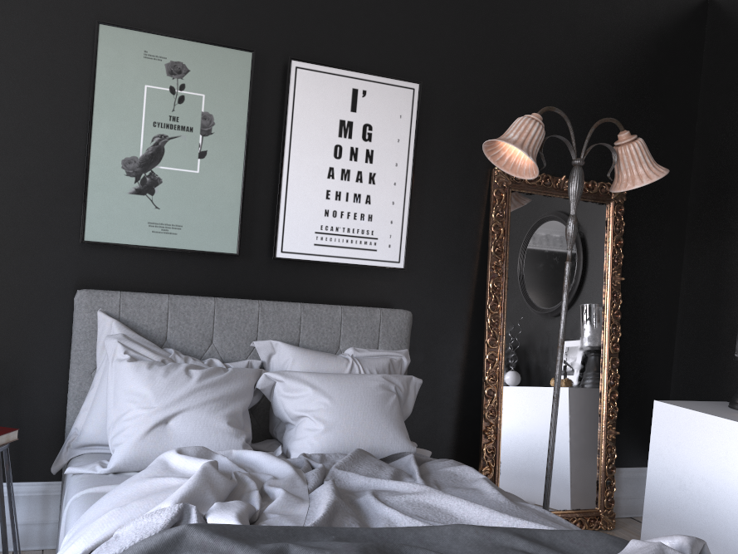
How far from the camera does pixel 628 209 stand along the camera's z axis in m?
4.89

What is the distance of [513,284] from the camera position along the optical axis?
176 inches

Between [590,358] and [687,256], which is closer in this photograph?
[590,358]

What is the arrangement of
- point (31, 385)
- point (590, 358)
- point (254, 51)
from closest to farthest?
point (31, 385) < point (254, 51) < point (590, 358)

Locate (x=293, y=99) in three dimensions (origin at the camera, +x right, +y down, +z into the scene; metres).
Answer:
(-0.40, -0.95, 3.94)

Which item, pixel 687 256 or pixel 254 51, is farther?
pixel 687 256

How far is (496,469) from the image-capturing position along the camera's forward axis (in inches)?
171

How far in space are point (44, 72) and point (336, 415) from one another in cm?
215

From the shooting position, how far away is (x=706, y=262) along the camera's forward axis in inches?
193

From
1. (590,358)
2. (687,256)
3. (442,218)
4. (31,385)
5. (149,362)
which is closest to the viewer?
(149,362)

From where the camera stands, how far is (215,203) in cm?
380

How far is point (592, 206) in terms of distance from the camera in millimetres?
4729

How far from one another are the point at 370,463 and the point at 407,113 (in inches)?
82.4

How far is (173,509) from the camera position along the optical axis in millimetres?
2096

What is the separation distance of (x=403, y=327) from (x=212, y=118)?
1.52 meters

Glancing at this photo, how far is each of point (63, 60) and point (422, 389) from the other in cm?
261

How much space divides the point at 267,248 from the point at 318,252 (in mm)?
277

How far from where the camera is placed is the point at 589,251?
15.4 feet

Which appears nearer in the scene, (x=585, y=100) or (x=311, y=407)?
(x=311, y=407)

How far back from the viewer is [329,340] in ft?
12.9

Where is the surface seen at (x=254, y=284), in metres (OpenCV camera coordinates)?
(-0.62, 0.04, 3.95)

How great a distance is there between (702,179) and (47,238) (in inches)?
161

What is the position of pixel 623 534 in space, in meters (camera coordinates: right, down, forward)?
(1.58, 1.60, 4.59)
